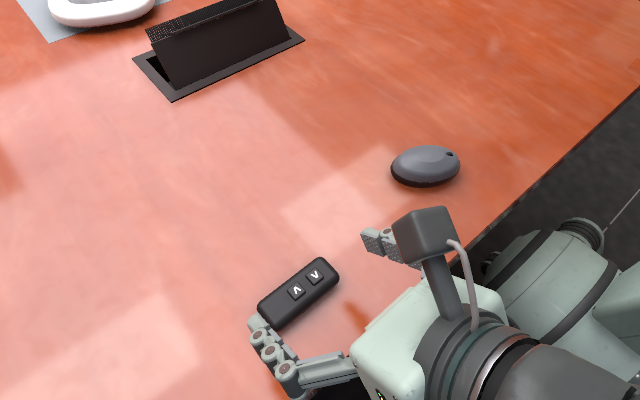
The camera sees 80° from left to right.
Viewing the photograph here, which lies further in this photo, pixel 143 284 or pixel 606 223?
pixel 606 223

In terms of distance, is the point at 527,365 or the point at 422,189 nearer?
the point at 527,365

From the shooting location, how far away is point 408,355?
7.94 inches

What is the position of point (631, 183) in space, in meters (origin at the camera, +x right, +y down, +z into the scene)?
(1.238, -0.066, 1.526)

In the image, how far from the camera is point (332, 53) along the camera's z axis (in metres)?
0.676

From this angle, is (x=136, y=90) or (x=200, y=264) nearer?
(x=200, y=264)

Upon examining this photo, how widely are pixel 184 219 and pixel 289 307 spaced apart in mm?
180

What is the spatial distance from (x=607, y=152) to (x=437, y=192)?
1.529 meters

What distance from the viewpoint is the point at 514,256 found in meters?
0.754

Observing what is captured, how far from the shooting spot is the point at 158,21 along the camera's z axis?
0.707 m

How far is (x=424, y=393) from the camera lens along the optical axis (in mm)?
190

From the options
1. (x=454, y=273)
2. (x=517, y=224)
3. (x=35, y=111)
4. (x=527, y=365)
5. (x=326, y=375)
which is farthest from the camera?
(x=517, y=224)

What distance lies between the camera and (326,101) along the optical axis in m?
0.608

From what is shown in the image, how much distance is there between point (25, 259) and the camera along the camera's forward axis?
17.32 inches

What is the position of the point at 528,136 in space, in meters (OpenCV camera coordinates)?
(0.317, -0.097, 0.584)

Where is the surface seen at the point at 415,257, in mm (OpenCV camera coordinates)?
(48, 29, 192)

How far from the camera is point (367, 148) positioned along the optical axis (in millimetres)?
556

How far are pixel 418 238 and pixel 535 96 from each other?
1.893ft

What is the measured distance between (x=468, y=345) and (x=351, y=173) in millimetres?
361

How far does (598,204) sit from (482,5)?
3.530ft

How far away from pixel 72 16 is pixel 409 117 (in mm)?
594

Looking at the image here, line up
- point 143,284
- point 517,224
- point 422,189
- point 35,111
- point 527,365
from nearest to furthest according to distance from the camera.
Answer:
1. point 527,365
2. point 143,284
3. point 422,189
4. point 35,111
5. point 517,224

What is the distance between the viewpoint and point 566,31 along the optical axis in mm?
747
